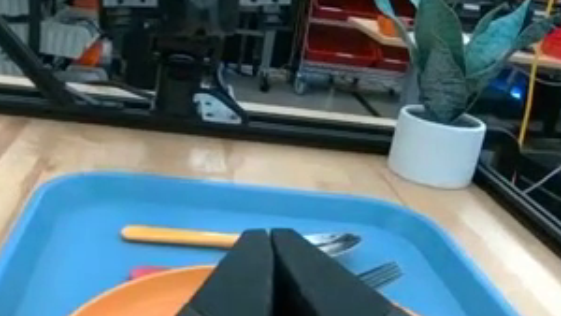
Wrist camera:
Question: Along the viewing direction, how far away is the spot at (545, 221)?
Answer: I'd estimate 60.6 cm.

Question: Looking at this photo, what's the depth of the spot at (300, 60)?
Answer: Approximately 410.5 cm.

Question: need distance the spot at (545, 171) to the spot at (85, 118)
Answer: I get 265.5 cm.

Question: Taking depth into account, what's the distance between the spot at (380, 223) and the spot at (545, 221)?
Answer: It's about 16.9 cm.

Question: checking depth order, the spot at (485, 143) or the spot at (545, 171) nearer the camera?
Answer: The spot at (485, 143) is closer to the camera.

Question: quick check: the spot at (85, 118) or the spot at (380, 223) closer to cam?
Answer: The spot at (380, 223), by the look of it.

